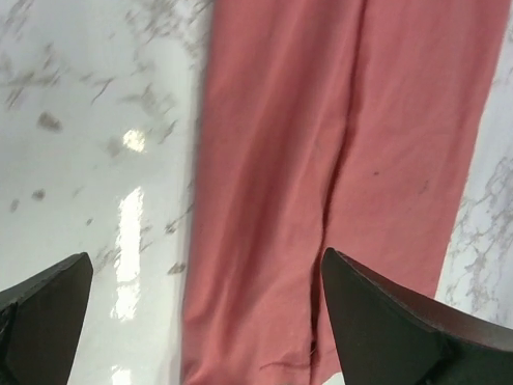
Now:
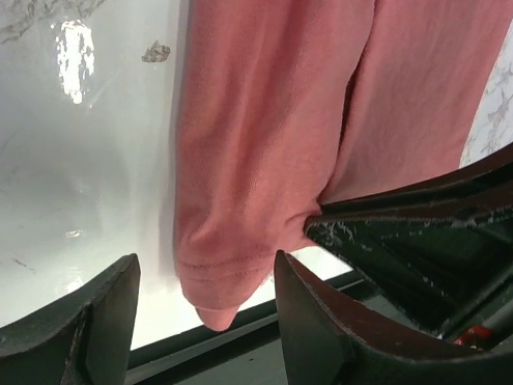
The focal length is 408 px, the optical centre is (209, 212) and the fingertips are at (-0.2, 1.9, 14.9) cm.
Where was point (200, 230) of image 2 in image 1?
[194, 376]
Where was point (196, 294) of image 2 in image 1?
out of view
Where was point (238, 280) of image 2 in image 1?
out of view
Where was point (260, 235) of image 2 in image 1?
[240, 380]
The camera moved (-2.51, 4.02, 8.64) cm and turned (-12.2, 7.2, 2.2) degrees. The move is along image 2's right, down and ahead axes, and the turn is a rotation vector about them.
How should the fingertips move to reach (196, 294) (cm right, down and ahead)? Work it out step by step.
Match in image 1: out of view, so can't triangulate
Depth ≈ 18.0 cm
Right of the camera = (x - centre x) * depth / focal length = (196 - 209) * 18.0 / 408 = -0.6 cm
Down from the camera = (y - centre y) * depth / focal length = (294 - 212) * 18.0 / 408 = 3.6 cm
From the fingertips = (right, down, depth) - fingertips = (-0.6, 3.6, 18.0) - (-0.2, 1.9, 14.9) = (-0.4, 1.7, 3.1) cm
Would closing now pinch that exact spot? no
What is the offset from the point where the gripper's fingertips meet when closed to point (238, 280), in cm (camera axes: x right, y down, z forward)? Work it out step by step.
Match in image 1: out of view, so can't triangulate
Depth ≈ 18.0 cm
Right of the camera = (x - centre x) * depth / focal length = (238 - 209) * 18.0 / 408 = 1.3 cm
Down from the camera = (y - centre y) * depth / focal length = (280 - 212) * 18.0 / 408 = 3.0 cm
From the fingertips = (right, down, depth) - fingertips = (1.3, 3.0, 18.0) - (-0.2, 1.9, 14.9) = (1.5, 1.1, 3.1) cm
Would closing now pinch that exact spot? no
